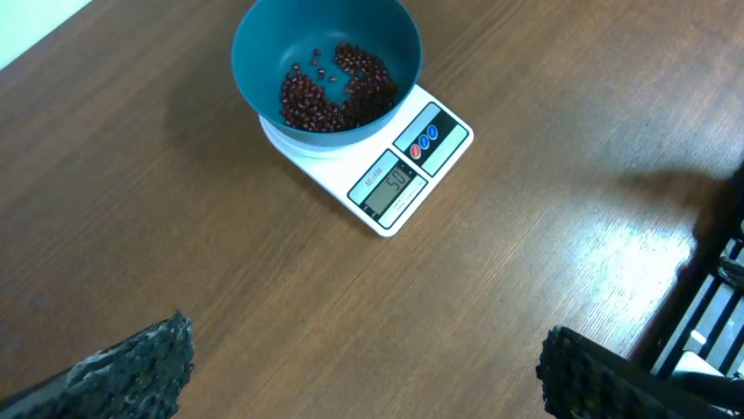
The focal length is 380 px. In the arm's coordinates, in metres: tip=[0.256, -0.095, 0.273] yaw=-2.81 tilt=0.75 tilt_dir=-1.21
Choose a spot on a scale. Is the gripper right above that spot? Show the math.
Scale: at (380, 174)
Going straight down, the gripper lands at: (379, 328)
Error right in the picture: about 0.001 m
Error up in the picture: about 0.153 m
Picture right, in the arm's axes = (cos(yaw), sin(yaw)) = (cos(-2.81), sin(-2.81)) = (-0.946, -0.326)
Picture up, in the arm's axes = (-sin(yaw), cos(yaw)) = (0.326, -0.946)
Move = error right * picture right + error up * picture up = 0.001 * (-0.946, -0.326) + 0.153 * (0.326, -0.946) = (0.049, -0.145) m
Goal = tip + move = (0.256, -0.095) + (0.049, -0.145) = (0.305, -0.240) m
Length of the move = sqrt(0.049^2 + (-0.145)^2) = 0.153 m
Lined up (within 0.02 m)? 0.153 >= 0.02, so no
